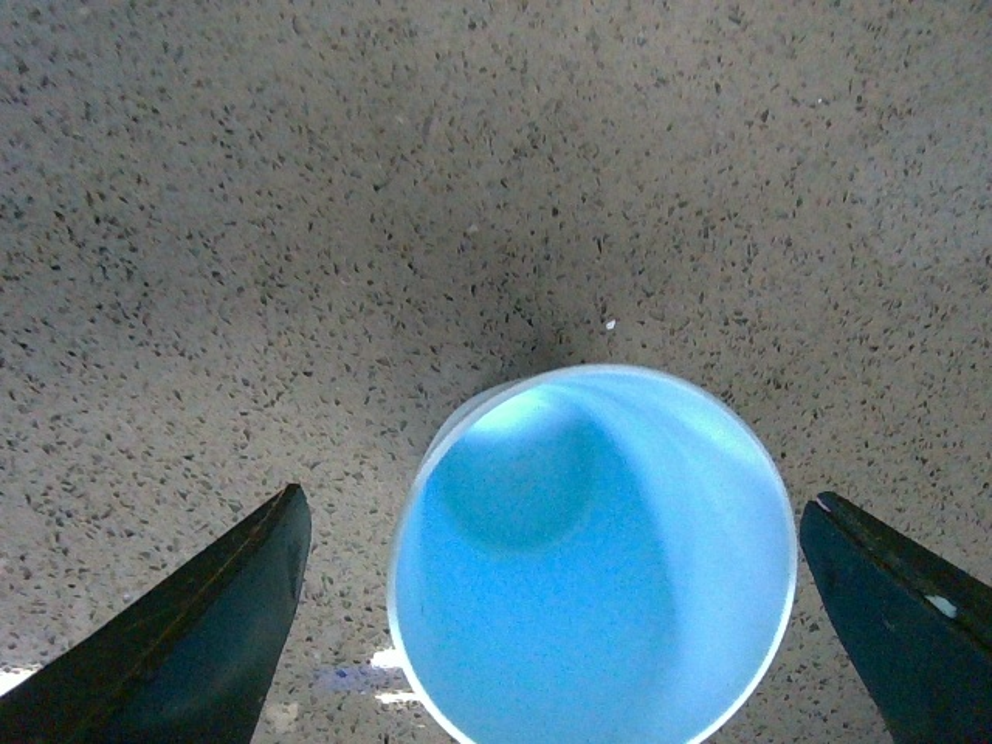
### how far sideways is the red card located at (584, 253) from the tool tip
Not found

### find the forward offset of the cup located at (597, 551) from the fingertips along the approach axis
Approx. 2.0 in

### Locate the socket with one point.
Socket not found

